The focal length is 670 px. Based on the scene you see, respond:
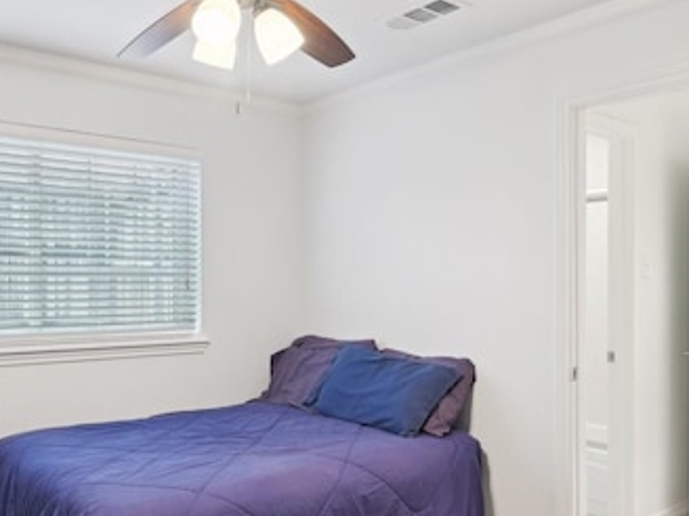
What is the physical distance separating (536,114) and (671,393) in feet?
5.99

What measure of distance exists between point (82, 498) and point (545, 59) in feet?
8.30

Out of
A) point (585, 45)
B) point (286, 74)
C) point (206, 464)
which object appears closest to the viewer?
point (206, 464)

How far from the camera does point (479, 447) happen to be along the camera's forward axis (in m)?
3.16

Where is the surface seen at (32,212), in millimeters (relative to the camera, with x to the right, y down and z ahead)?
(-1507, -219, 3078)

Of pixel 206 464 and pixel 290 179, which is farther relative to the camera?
pixel 290 179

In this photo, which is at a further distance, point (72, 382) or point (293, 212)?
point (293, 212)

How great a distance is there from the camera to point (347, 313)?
3.87m

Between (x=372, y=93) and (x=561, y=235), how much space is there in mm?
1367

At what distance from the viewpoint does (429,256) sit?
346 cm

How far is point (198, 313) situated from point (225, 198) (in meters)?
0.69

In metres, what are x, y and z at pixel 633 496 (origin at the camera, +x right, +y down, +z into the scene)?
(1.44, 1.21, 3.59)

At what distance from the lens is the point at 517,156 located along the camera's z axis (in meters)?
3.12

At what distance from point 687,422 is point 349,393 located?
199cm

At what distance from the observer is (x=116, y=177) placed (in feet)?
11.1

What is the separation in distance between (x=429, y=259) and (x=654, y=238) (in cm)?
124

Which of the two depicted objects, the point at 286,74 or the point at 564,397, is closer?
the point at 564,397

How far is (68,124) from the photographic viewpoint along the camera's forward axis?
10.4ft

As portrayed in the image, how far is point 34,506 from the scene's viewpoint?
7.13 ft

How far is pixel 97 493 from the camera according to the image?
204cm

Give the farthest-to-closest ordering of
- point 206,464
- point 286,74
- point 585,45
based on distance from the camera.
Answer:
point 286,74 > point 585,45 > point 206,464

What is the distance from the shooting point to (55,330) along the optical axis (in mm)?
3157

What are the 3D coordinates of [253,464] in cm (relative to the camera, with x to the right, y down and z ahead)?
(-34, 76, 241)
